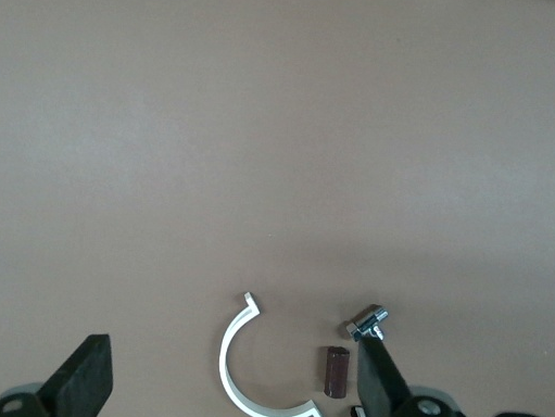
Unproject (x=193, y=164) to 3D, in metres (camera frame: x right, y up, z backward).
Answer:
(-0.113, 0.059, -0.561)

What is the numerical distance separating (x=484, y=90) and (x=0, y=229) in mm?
686

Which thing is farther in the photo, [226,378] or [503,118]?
[503,118]

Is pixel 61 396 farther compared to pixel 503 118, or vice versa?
pixel 503 118

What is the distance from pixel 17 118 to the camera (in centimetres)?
53.9

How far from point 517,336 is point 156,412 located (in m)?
0.514

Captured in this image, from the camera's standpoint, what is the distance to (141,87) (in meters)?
0.551

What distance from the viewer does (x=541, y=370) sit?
61.2 centimetres

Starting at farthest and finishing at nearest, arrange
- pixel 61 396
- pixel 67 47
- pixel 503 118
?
pixel 503 118 → pixel 67 47 → pixel 61 396

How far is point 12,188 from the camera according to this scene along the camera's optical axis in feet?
1.776

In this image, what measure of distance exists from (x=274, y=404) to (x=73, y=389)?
51.2 cm

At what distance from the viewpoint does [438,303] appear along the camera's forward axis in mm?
596

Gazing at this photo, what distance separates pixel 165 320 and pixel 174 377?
0.079 m

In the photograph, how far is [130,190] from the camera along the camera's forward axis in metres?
0.555

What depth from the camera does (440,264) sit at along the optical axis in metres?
0.594

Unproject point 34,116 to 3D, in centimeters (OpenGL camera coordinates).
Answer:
(-32.3, 12.2, -54.1)

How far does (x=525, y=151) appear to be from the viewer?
59.9 centimetres

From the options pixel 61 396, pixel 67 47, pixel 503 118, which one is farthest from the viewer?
pixel 503 118

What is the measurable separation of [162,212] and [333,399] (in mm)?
349

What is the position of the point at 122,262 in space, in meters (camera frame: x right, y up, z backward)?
(-0.209, -0.072, -0.557)

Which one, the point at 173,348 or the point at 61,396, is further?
the point at 173,348

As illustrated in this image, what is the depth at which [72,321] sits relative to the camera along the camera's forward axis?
1.820 ft

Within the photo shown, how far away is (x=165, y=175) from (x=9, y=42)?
0.887 feet
